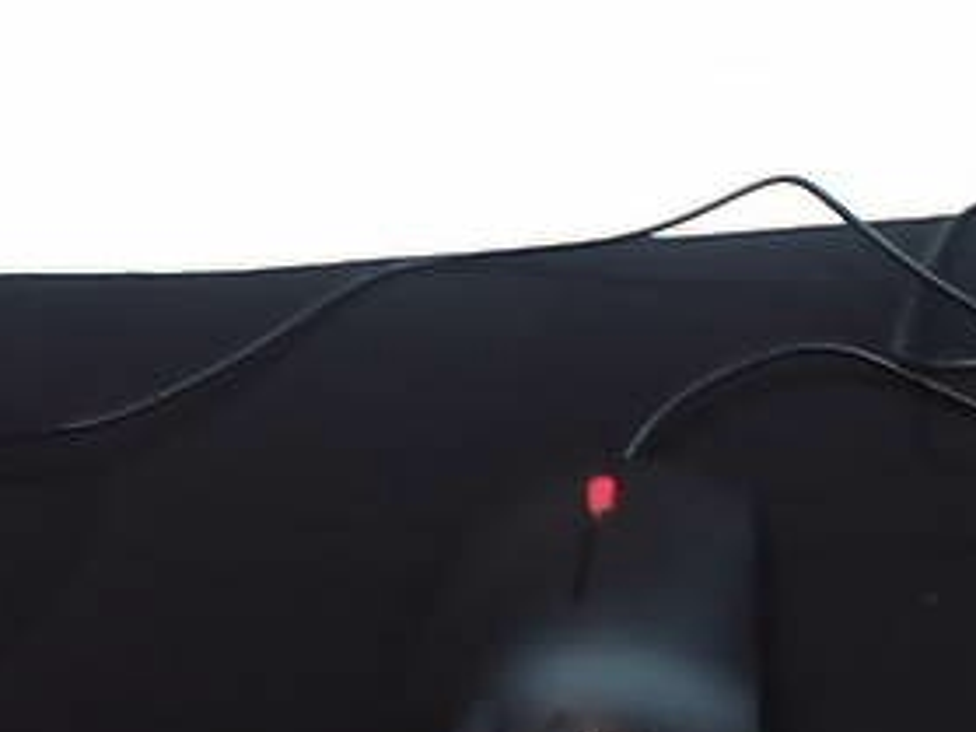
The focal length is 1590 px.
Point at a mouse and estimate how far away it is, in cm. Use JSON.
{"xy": [599, 604], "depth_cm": 26.6}
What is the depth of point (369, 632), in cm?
30.9
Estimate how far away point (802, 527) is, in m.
0.321
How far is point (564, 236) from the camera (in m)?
0.436
